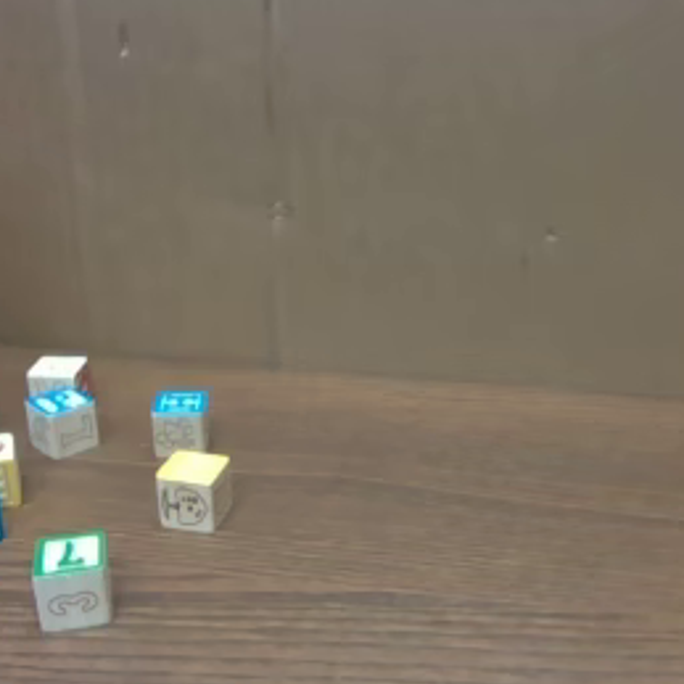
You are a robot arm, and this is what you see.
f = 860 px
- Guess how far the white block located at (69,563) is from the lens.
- I'd estimate 0.369 m.
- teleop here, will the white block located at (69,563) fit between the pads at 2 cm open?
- Nope.
